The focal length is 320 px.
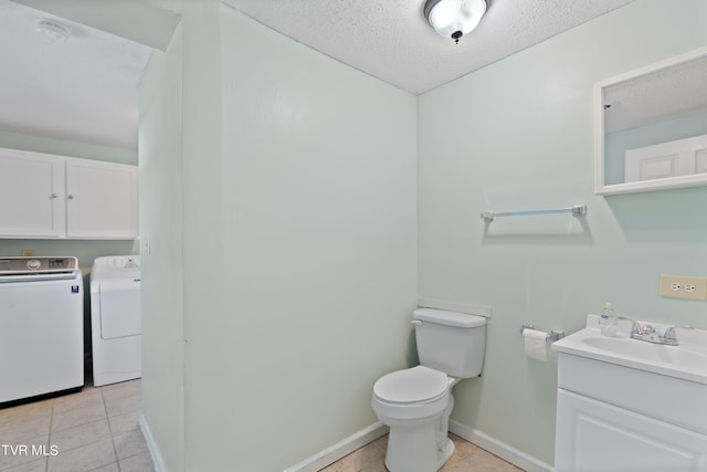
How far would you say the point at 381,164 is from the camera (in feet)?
6.92

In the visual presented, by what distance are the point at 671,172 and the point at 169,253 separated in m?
2.22

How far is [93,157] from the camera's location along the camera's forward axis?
11.1ft

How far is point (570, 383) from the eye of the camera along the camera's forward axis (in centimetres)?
125

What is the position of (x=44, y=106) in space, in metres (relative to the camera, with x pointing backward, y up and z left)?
(-2.48, 0.99, 2.36)

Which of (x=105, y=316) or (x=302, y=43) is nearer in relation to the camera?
(x=302, y=43)

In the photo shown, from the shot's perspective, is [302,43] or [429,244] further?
[429,244]

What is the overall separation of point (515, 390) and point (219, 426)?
61.0 inches

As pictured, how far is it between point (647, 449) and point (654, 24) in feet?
5.43

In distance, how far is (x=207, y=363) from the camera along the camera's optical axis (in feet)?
4.71

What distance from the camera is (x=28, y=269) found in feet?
8.90

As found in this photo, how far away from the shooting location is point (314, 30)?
1.62m

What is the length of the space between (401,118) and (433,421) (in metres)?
1.85

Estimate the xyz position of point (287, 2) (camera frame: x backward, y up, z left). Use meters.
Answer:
(-1.44, 1.03, 0.29)

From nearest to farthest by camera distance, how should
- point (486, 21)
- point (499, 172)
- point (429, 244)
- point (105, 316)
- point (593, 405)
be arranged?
point (593, 405)
point (486, 21)
point (499, 172)
point (429, 244)
point (105, 316)

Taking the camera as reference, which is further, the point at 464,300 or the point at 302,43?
the point at 464,300

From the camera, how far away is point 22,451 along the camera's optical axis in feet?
6.48

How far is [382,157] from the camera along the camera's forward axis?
2115 millimetres

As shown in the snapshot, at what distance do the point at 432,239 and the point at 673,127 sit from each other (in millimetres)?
1272

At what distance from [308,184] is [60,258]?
8.60 feet

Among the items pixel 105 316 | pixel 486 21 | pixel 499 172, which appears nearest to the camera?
pixel 486 21

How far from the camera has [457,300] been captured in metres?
2.08

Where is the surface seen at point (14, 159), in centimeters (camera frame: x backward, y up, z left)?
(-278, 65, 290)
